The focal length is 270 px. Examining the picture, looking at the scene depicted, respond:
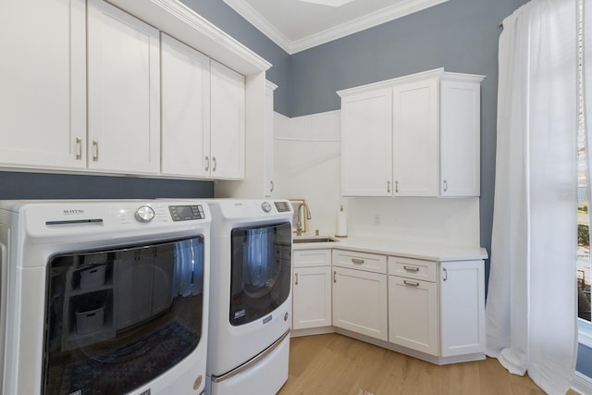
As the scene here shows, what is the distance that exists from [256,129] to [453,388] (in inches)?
94.5

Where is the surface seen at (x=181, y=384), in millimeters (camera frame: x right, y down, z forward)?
(-490, 801, 1144)

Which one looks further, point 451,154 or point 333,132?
point 333,132

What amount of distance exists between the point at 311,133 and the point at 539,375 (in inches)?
117

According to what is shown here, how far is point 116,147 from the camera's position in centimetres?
141

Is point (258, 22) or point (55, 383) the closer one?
point (55, 383)

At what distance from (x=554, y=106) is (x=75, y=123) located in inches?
113

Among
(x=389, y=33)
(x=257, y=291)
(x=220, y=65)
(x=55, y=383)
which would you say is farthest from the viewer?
(x=389, y=33)

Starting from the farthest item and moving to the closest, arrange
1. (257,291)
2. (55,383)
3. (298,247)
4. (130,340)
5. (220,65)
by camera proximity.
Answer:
(298,247), (220,65), (257,291), (130,340), (55,383)

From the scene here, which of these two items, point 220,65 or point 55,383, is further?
point 220,65

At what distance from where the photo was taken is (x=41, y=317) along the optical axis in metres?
0.76

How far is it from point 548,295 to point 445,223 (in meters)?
0.90

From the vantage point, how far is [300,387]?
1886 mm

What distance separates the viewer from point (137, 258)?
3.29 feet

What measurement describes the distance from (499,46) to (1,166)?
3.39 m

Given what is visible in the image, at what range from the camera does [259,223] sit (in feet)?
5.10

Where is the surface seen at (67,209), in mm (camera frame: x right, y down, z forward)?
(-708, 37, 825)

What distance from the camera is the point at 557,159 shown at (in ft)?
5.91

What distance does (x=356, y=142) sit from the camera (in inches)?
108

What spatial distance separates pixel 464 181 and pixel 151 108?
2520mm

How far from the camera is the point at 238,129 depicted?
221 cm

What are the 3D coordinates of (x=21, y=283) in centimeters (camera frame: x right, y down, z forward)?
(-76, 24, 74)

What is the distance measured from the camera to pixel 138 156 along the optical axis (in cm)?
152
